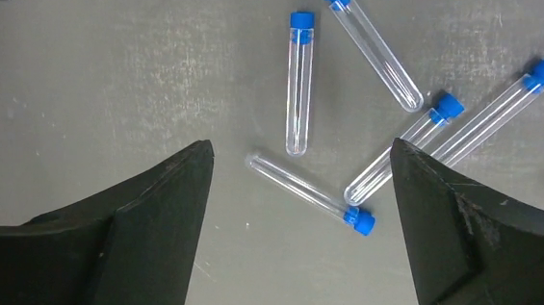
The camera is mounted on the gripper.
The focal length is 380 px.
Prompt: Looking at the image, is the blue cap seen at x=360, y=218 situated on the gripper's left or right?
Response: right

Prompt: How far does the arm still need to advance before the fingertips are even with the blue cap seen at x=360, y=218 (cm)? Just the number.
Response: 1.1

